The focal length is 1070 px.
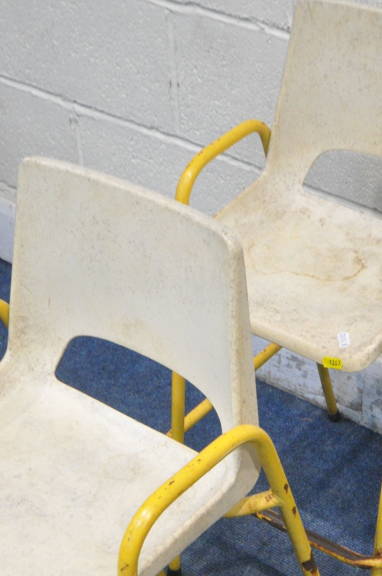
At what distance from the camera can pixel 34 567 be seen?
1.23 m

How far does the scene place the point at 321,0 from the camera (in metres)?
1.71

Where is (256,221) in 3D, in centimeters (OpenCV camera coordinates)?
(11, -11, 180)

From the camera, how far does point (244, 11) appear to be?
2029 millimetres

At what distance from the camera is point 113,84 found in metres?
2.33

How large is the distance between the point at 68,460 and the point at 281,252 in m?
0.53

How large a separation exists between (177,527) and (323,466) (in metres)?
0.93

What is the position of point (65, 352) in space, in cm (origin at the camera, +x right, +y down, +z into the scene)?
(-30, 15, 257)

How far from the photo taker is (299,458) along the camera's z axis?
83.9 inches

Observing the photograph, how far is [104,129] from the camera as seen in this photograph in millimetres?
2415

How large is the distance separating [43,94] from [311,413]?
942 millimetres

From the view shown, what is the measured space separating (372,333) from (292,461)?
2.26ft

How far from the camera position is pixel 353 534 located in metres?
1.95

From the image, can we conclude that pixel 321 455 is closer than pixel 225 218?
No

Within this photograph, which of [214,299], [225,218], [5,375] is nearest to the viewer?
[214,299]

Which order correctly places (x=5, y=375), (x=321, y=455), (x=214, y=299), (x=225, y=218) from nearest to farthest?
1. (x=214, y=299)
2. (x=5, y=375)
3. (x=225, y=218)
4. (x=321, y=455)

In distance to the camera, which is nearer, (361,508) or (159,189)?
(361,508)

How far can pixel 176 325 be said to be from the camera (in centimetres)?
130

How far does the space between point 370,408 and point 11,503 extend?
1039mm

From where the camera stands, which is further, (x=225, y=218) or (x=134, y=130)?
(x=134, y=130)

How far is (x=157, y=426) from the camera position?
2.25 metres

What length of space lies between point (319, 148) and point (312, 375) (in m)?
0.61

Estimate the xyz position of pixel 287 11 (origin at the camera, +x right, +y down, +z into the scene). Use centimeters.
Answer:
(17, -48, 197)
